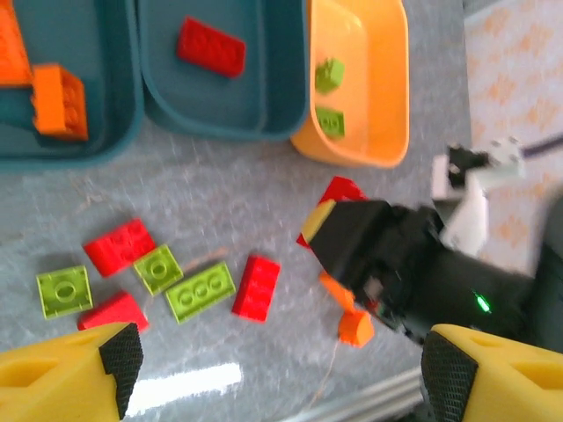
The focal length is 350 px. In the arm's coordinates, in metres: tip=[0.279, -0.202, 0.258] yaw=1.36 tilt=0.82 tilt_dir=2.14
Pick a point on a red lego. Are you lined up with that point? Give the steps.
Red lego: at (204, 46)
Where the gripper would land if it went straight down: (110, 277)
Gap right in the picture ≈ 0.073 m
Gap up in the picture ≈ 0.217 m
Picture right, in the arm's axes = (cos(yaw), sin(yaw)) = (cos(1.36), sin(1.36)) = (0.209, 0.978)
Picture up, in the arm's axes = (-sin(yaw), cos(yaw)) = (-0.978, 0.209)
Move = gap right · picture right + gap up · picture up = 0.073 · (0.209, 0.978) + 0.217 · (-0.978, 0.209) = (-0.197, 0.117) m
Goal = tip + move = (0.279, -0.202) + (-0.197, 0.117) = (0.082, -0.085) m
Distance to move = √((-0.197)² + 0.117²) = 0.229 m
Lined up (within 0.02 m)? 0.229 ≥ 0.02, so no
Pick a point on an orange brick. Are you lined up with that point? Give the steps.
Orange brick: at (59, 97)
Where the gripper would land if it went straight down: (110, 277)
Gap right in the picture ≈ -0.043 m
Gap up in the picture ≈ 0.135 m
Picture right, in the arm's axes = (cos(yaw), sin(yaw)) = (cos(1.36), sin(1.36)) = (0.209, 0.978)
Picture up, in the arm's axes = (-sin(yaw), cos(yaw)) = (-0.978, 0.209)
Move = gap right · picture right + gap up · picture up = -0.043 · (0.209, 0.978) + 0.135 · (-0.978, 0.209) = (-0.141, -0.014) m
Goal = tip + move = (0.279, -0.202) + (-0.141, -0.014) = (0.138, -0.216) m
Distance to move = √((-0.141)² + (-0.014)²) = 0.142 m
Lined up (within 0.02 m)? 0.142 ≥ 0.02, so no
